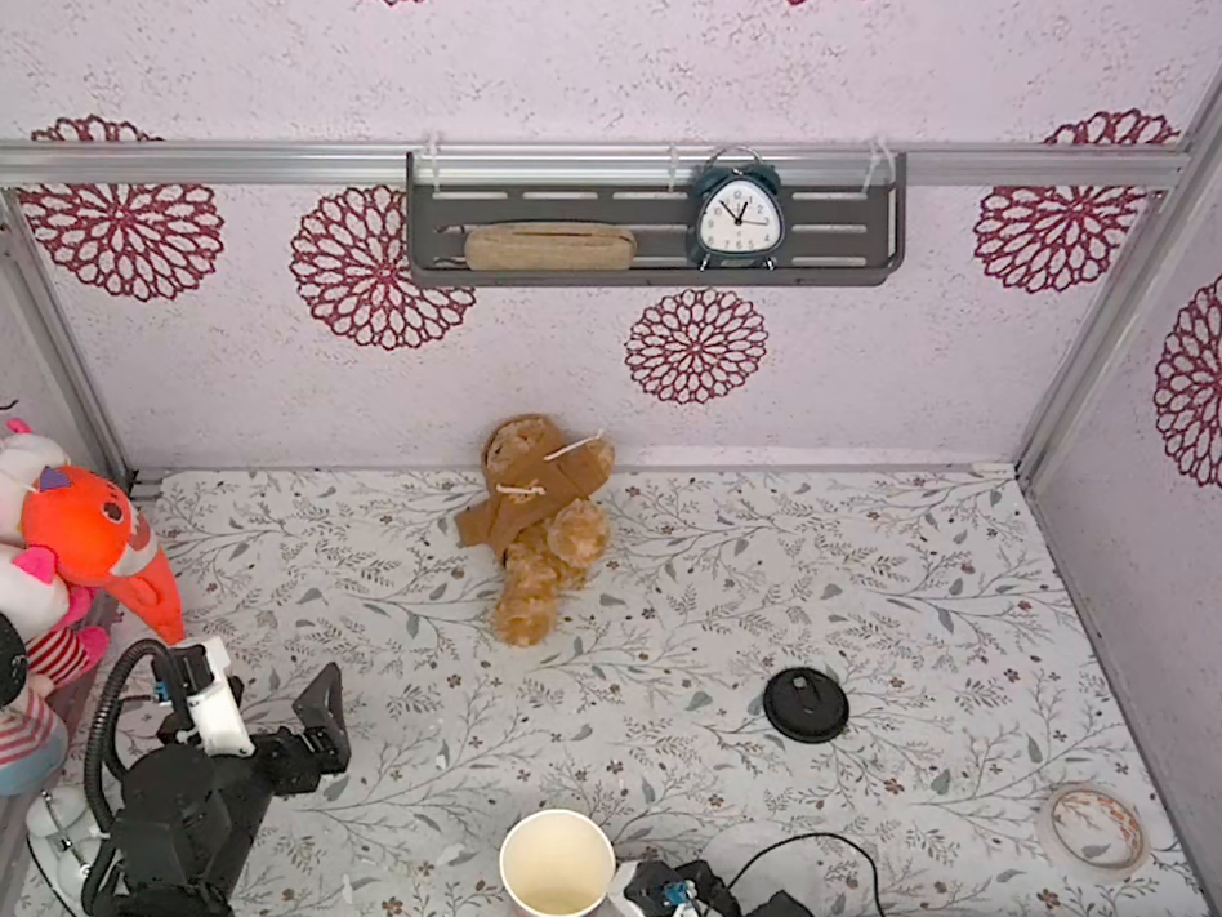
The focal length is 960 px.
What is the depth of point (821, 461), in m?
1.281
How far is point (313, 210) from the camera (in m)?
1.005
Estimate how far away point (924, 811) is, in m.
0.947
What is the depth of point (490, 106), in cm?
92.4
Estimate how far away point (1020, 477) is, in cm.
126.6
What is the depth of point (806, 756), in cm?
98.2
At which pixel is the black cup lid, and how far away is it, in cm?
(804, 704), 100.7 cm
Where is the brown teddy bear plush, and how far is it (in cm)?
(539, 504), 109.1 cm
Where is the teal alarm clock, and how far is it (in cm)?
(739, 218), 91.6 cm
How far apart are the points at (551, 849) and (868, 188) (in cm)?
70.3
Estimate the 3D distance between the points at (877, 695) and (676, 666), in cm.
21.6
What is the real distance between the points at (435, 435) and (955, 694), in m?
0.692
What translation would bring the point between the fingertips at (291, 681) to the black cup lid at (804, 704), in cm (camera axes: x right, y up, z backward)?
48.8, -4.9, -20.1
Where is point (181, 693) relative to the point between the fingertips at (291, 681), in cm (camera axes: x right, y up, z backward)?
-3.9, 1.0, 14.8
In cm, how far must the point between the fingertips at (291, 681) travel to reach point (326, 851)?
20.9
